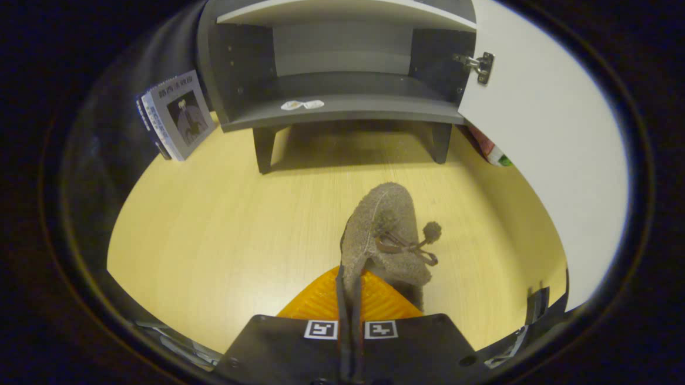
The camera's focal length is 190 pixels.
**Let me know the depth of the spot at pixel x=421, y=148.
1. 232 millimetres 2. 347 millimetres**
2

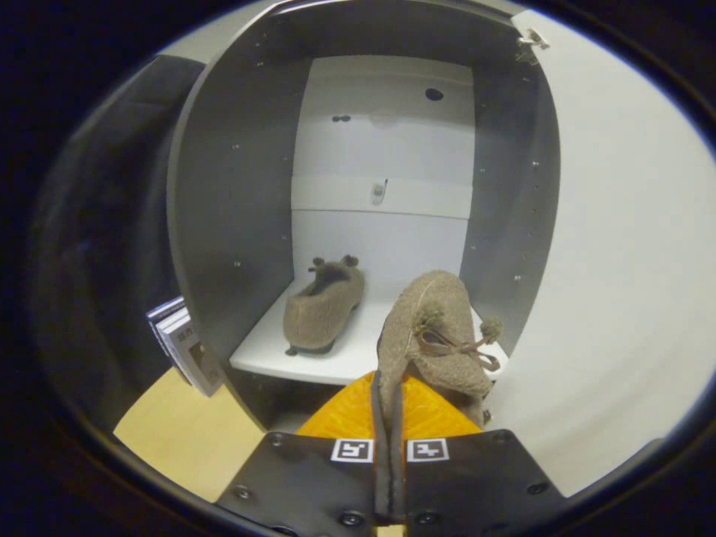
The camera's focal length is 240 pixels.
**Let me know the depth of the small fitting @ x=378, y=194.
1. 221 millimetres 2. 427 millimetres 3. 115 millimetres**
2

